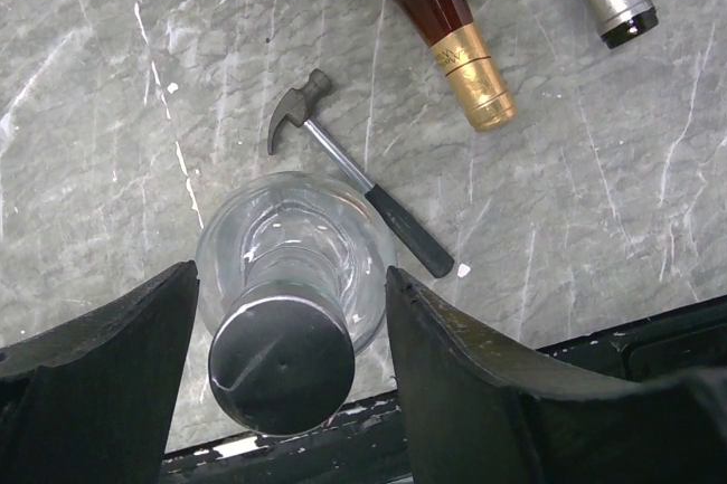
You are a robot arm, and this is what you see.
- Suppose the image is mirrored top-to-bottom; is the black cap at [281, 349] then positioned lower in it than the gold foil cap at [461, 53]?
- No
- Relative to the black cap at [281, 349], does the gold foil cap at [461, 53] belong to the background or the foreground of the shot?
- The background
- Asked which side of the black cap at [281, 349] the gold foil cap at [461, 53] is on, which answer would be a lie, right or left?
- Left
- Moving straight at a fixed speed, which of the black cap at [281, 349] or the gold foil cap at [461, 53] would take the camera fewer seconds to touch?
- The black cap
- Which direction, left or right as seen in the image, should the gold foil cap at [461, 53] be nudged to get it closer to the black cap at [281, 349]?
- Left
